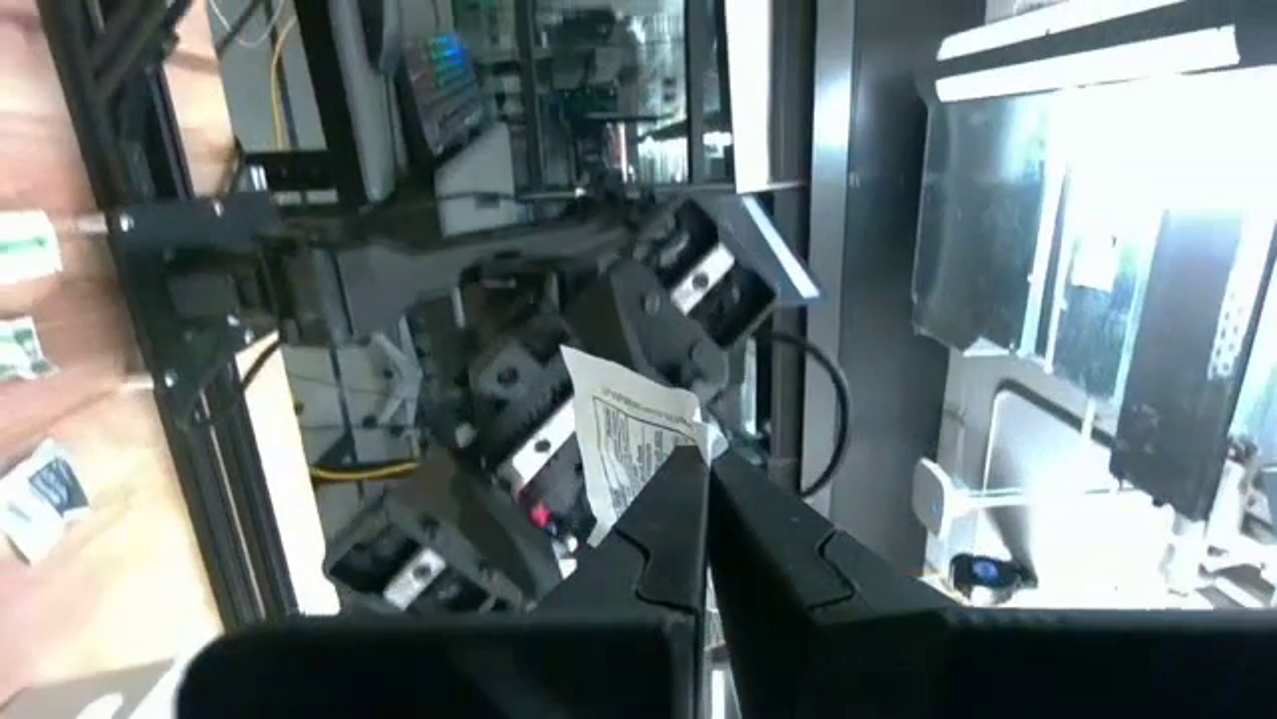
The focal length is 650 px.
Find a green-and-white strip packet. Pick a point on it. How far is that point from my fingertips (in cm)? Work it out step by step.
Where the fingertips would meet: pixel (714, 469), depth: about 10.9 cm
Green-and-white strip packet: pixel (28, 232), depth: about 36.0 cm
Forward = object depth - fingertip depth = 36.0 - 10.9 = 25.1 cm
Right of the fingertips: about -36.1 cm
Down from the fingertips: about -9.0 cm
Straight-line distance = sqrt(forward^2 + right^2 + down^2) = sqrt(25.1^2 + (-36.1)^2 + (-9.0)^2) = 44.9 cm
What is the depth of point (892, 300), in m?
3.28
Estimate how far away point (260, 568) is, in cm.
55.8
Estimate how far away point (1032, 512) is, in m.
2.92
